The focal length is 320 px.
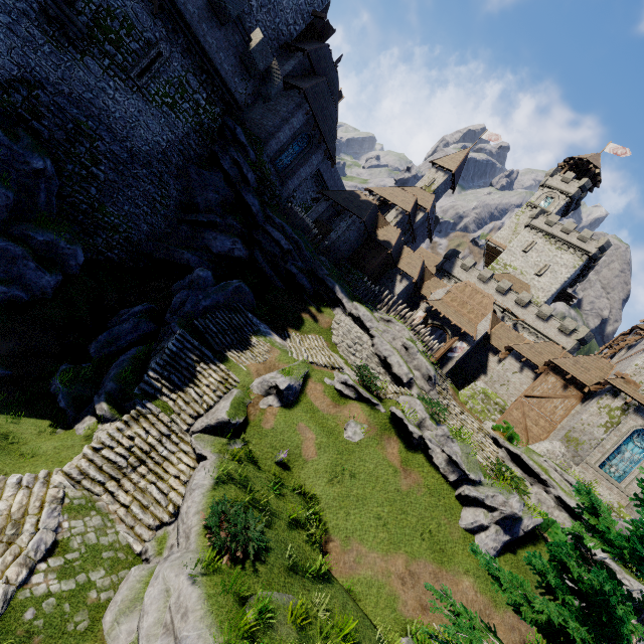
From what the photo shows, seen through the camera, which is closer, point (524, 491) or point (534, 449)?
point (524, 491)

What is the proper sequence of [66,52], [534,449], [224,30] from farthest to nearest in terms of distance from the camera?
[534,449] → [224,30] → [66,52]

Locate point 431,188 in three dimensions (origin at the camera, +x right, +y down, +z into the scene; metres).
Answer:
(15.33, -18.72, 45.22)

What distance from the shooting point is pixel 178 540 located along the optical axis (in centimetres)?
927

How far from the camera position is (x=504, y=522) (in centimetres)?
1506

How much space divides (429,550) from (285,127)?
90.9 feet

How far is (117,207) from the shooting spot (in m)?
20.3

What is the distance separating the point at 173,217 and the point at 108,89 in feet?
25.2

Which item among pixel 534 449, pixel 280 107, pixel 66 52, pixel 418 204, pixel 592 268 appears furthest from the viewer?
pixel 592 268

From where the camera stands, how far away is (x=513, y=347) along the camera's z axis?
2891cm

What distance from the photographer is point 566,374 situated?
24.8 m

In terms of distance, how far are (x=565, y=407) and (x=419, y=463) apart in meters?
15.2

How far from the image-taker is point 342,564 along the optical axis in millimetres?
11867

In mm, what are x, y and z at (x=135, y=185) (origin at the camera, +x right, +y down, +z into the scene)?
(-11811, -8628, 20375)

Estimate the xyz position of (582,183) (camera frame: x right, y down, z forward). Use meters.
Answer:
(43.12, -22.93, 53.38)

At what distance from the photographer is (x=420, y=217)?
1607 inches

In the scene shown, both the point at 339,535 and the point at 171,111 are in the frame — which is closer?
the point at 339,535

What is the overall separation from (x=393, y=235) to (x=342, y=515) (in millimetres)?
28969

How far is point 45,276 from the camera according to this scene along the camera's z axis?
1585 cm

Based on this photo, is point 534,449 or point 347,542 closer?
point 347,542

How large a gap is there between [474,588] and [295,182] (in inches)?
1133

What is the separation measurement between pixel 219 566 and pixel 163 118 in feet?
74.9

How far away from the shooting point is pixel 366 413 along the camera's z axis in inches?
703
